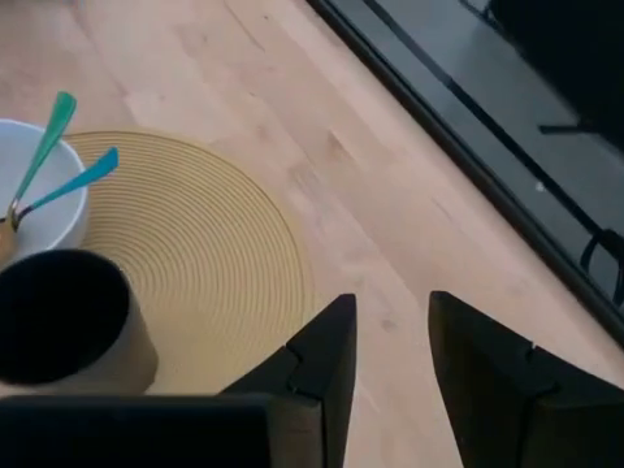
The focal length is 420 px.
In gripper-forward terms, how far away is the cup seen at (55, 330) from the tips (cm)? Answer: 12.7cm.
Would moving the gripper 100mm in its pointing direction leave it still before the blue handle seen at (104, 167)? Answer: Yes.
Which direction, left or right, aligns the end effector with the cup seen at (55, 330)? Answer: Left.
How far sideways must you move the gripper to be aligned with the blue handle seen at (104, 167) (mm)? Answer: 195mm left, approximately.
